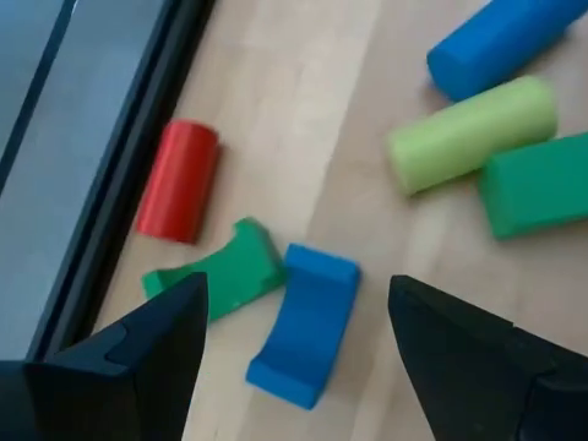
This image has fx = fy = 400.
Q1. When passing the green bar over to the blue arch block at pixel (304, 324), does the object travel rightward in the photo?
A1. no

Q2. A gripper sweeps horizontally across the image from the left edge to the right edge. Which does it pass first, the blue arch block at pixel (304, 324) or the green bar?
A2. the blue arch block

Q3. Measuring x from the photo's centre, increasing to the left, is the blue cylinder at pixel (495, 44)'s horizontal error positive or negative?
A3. negative

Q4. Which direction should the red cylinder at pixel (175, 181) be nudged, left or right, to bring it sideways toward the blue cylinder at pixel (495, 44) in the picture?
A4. right

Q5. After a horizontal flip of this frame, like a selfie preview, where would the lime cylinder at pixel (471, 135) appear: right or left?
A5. left

